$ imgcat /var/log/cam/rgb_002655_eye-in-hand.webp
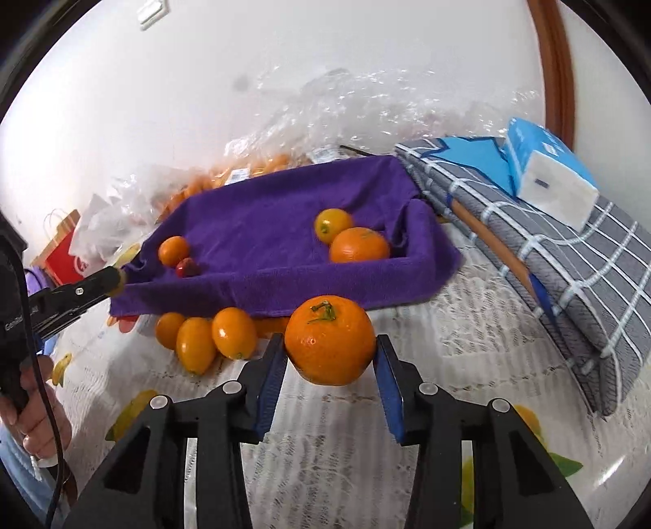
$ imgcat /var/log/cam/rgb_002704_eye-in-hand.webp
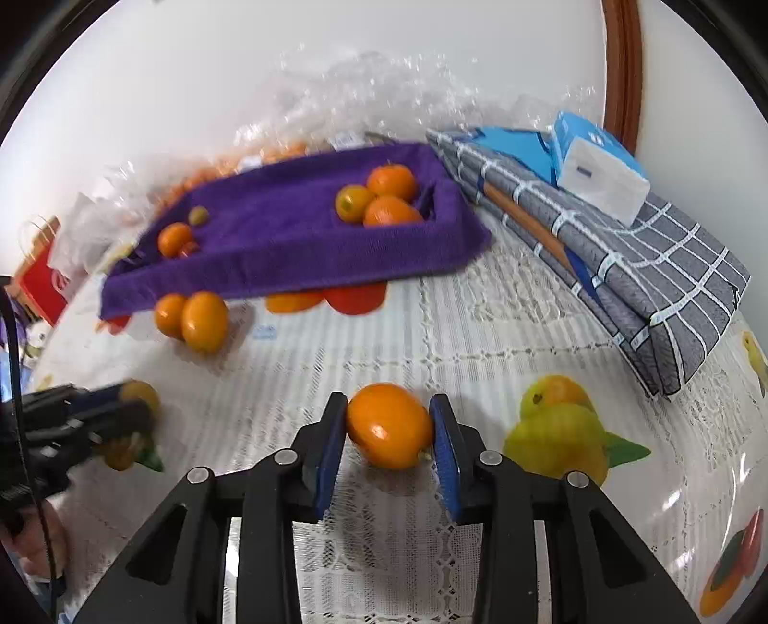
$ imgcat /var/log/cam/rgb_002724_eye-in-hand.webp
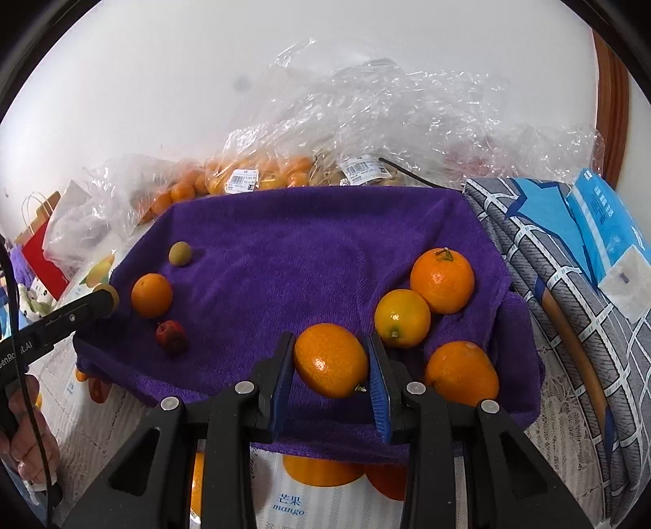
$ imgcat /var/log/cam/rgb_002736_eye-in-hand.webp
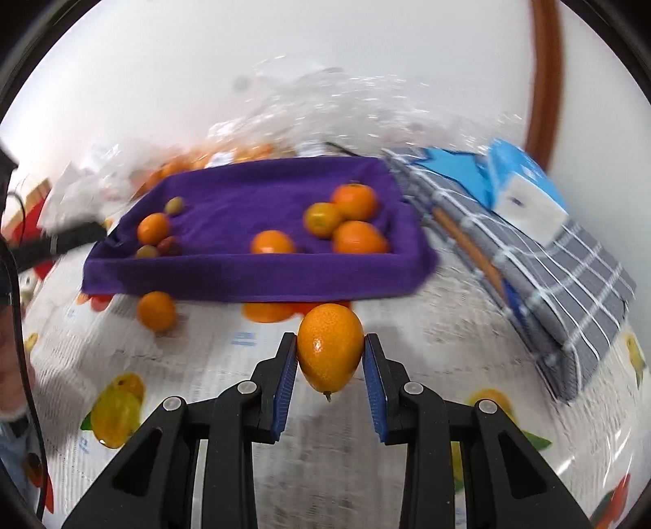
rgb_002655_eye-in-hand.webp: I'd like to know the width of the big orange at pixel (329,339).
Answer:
Something like 4 centimetres.
